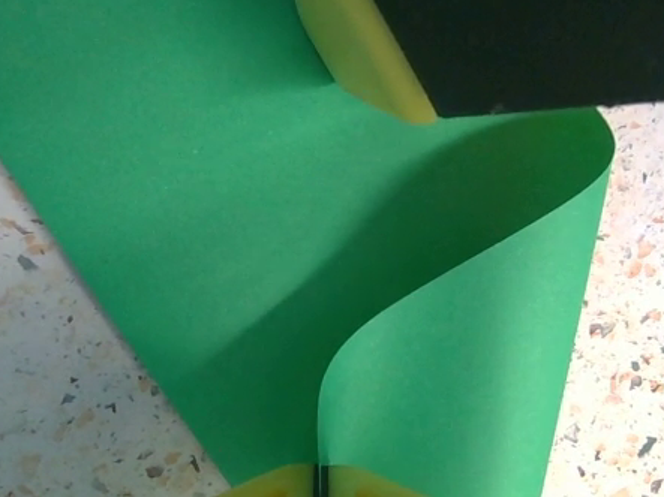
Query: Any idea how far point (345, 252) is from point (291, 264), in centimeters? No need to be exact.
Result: 1 cm
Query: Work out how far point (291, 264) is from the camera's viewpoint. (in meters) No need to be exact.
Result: 0.10 m
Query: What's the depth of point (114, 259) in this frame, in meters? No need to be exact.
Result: 0.10 m
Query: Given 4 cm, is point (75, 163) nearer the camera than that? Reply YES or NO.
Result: NO
